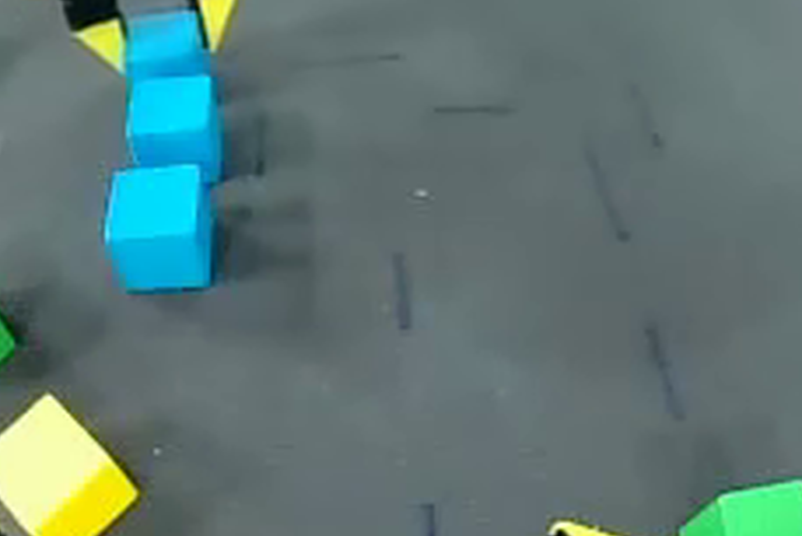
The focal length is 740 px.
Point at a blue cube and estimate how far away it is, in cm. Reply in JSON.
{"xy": [159, 204], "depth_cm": 23.5}
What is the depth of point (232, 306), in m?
0.247
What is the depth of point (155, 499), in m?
0.208
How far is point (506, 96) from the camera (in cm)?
29.8
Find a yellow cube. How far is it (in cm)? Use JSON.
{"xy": [50, 474], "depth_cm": 18.3}
